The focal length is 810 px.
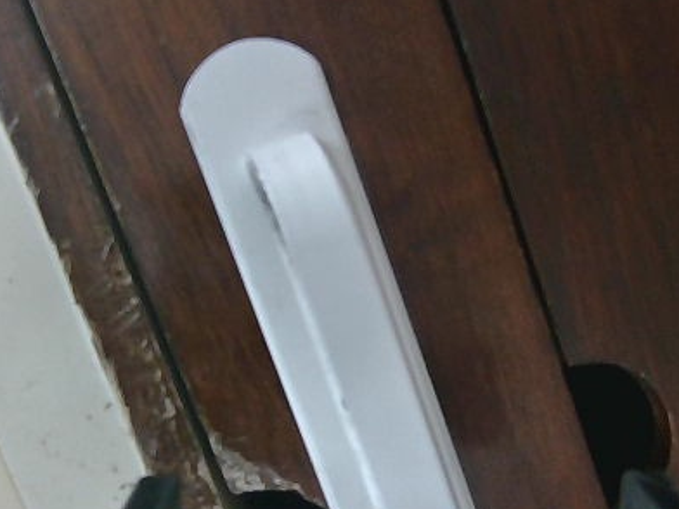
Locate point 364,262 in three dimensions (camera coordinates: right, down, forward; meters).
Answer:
(0.004, 0.001, 0.139)

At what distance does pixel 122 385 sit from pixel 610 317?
0.108 metres

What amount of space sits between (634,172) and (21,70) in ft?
0.429

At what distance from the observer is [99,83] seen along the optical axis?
16.1 centimetres

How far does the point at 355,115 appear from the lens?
17.0 centimetres

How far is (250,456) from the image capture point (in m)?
0.172

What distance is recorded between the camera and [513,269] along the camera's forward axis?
0.585ft

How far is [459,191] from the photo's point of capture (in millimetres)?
175

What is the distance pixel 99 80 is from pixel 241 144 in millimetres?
31

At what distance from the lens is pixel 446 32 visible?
0.172 meters

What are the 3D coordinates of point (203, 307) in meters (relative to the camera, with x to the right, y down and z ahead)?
(-0.028, 0.011, 0.168)

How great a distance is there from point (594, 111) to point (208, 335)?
97 millimetres

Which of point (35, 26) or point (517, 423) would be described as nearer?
point (35, 26)

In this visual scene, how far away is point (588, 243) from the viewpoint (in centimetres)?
18.0

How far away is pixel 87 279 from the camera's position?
6.45 inches

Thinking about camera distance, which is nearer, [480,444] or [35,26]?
[35,26]

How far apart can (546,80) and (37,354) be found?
0.403 feet

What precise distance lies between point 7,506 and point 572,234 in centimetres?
13.6

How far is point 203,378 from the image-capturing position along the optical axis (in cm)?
16.9

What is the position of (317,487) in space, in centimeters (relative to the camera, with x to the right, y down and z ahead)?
(-0.5, 5.0, 17.4)
